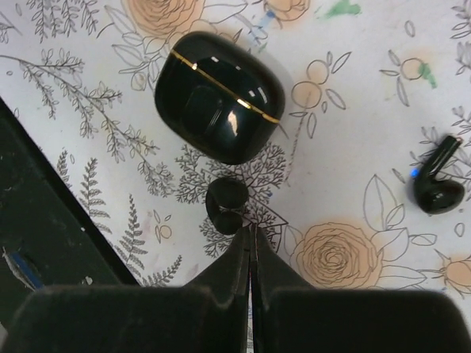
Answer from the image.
What's the fingertip-to-target distance if the target is the earbud at (x=227, y=193)? -> 2.2 centimeters
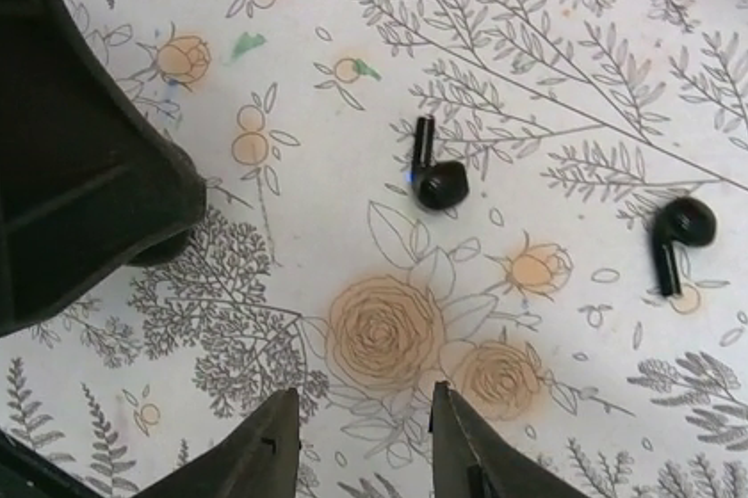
What's the fingertip-to-target distance if the target is the tiny black earbud at (x=684, y=221)? -> 12.3 centimeters
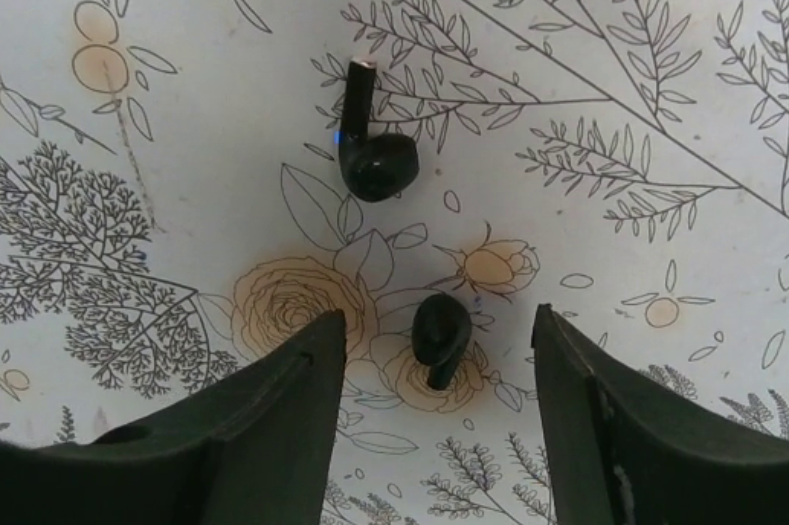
What's the fingertip-to-target distance if the target is the glossy black earbud at (x=441, y=321)? -> 0.9 centimeters
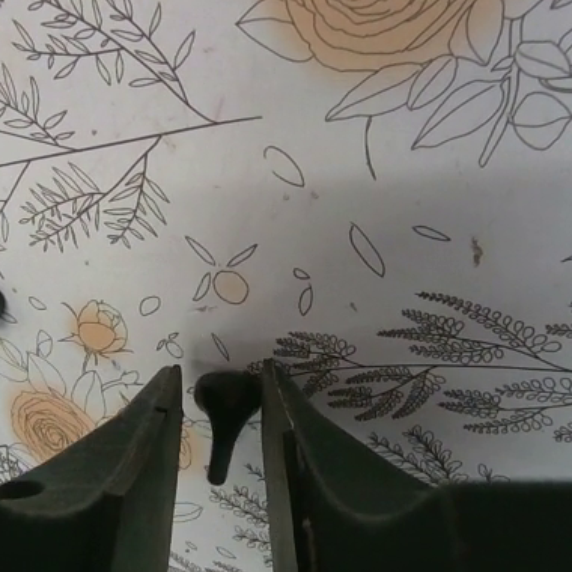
What's the fingertip-to-target distance if the target is the glossy black earbud at (x=225, y=395)? -> 0.6 centimeters
